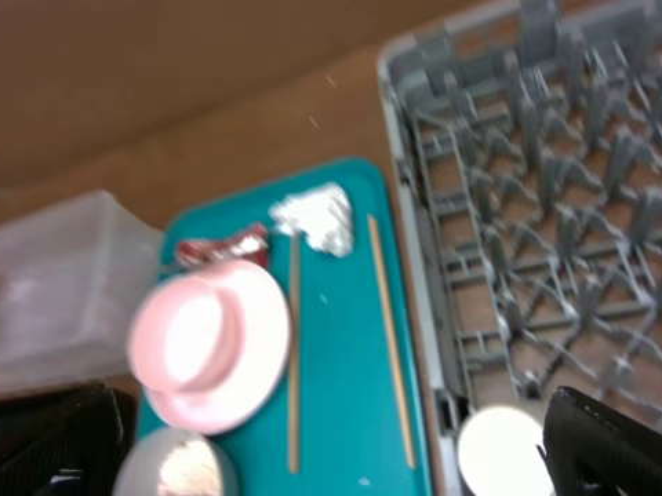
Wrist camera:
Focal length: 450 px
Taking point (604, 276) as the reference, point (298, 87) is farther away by 0.274 meters.
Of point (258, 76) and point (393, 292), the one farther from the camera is point (258, 76).
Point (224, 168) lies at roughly 0.614 meters from the camera.
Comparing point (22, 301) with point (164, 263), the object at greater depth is point (22, 301).
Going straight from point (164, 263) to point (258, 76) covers 0.290 meters.
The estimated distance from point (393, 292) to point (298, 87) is 0.342 meters.
